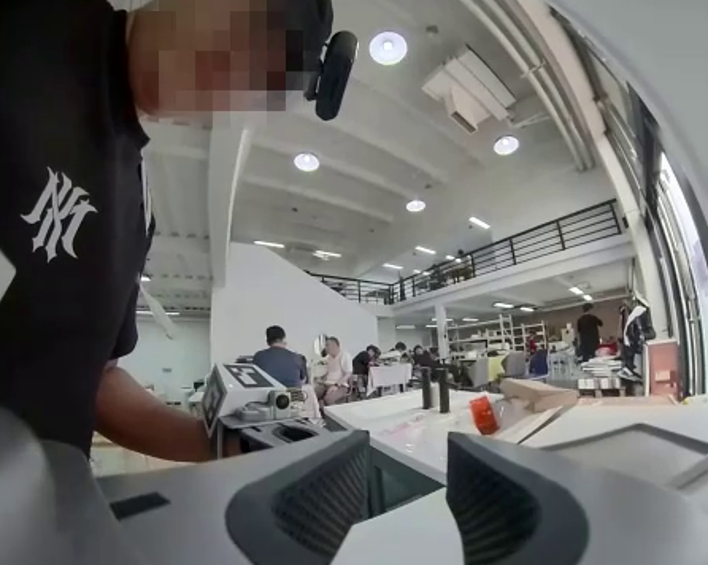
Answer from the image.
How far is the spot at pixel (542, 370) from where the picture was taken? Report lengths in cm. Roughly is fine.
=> 282 cm
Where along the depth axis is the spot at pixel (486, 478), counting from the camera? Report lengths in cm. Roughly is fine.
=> 5 cm
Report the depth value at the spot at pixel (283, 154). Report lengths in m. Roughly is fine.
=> 3.24 m
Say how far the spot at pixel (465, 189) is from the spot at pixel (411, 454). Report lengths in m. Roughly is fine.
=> 4.16 m
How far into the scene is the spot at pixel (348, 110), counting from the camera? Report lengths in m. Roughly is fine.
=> 2.65 m
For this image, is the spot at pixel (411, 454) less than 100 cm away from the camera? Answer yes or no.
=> yes
